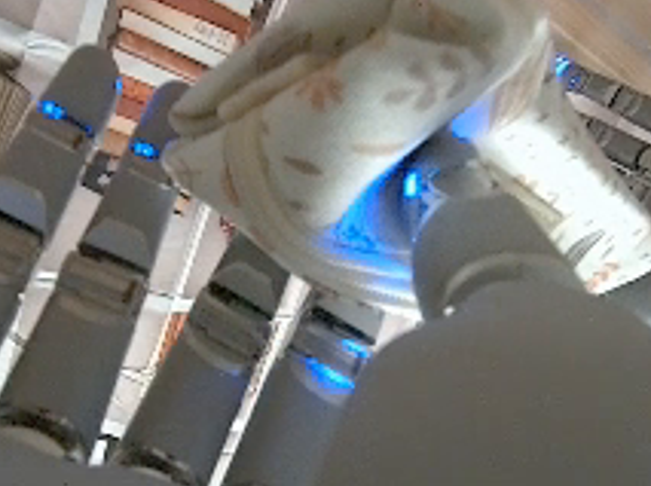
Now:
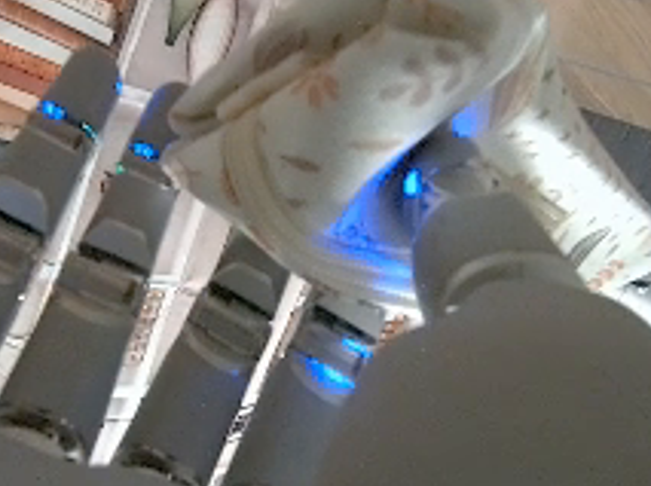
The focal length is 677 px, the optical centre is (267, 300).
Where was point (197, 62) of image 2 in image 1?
hidden
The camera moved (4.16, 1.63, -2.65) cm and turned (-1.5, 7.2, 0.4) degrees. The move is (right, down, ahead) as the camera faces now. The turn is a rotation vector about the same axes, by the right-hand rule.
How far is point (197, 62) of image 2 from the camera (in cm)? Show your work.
In image 1: hidden, so can't triangulate
Depth by eye: about 78.5 cm
